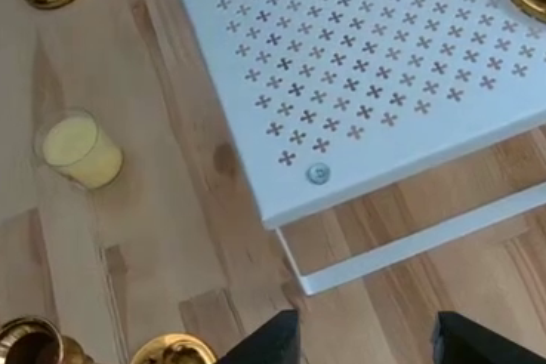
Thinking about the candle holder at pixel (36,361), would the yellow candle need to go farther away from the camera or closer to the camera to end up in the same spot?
closer
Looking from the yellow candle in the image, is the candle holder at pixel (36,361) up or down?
down
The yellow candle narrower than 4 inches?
Yes
